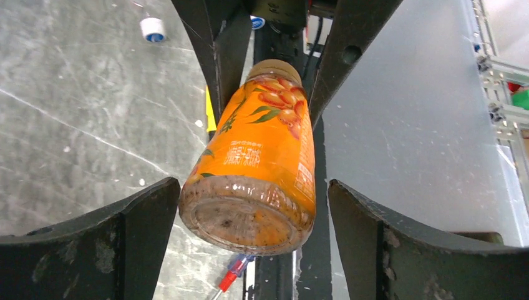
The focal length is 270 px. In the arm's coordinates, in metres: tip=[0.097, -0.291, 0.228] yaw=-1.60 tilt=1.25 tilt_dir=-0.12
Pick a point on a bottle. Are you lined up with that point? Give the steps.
Bottle: pixel (262, 156)
Spot straight below the gripper: (252, 183)
Error right in the image ≈ -0.006 m, ignoring height (the point only appears right of the landing spot because of the viewpoint)
Error up in the image ≈ 0.001 m
Image right, in the arm's axes = (cos(yaw), sin(yaw)) = (cos(-1.60), sin(-1.60)) = (-0.029, -1.000)
Image up, in the arm's axes = (-sin(yaw), cos(yaw)) = (1.000, -0.029)
Move = error right × image right + error up × image up = -0.006 × (-0.029, -1.000) + 0.001 × (1.000, -0.029) = (0.001, 0.006) m
New position = tip + move = (0.097, -0.291) + (0.001, 0.006) = (0.098, -0.285) m
Distance to move = √(0.001² + 0.006²) = 0.006 m
Lined up (within 0.02 m)? 0.006 < 0.02, so yes
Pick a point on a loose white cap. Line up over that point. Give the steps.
Loose white cap: pixel (153, 29)
Spot straight below the gripper: (252, 183)
Error right in the image ≈ -0.106 m
Error up in the image ≈ 0.245 m
Image right, in the arm's axes = (cos(yaw), sin(yaw)) = (cos(-1.60), sin(-1.60)) = (-0.029, -1.000)
Image up, in the arm's axes = (-sin(yaw), cos(yaw)) = (1.000, -0.029)
Move = error right × image right + error up × image up = -0.106 × (-0.029, -1.000) + 0.245 × (1.000, -0.029) = (0.248, 0.099) m
New position = tip + move = (0.097, -0.291) + (0.248, 0.099) = (0.345, -0.192) m
Distance to move = √(0.248² + 0.099²) = 0.267 m
Lined up to begin with (within 0.02 m)? 0.267 ≥ 0.02, so no
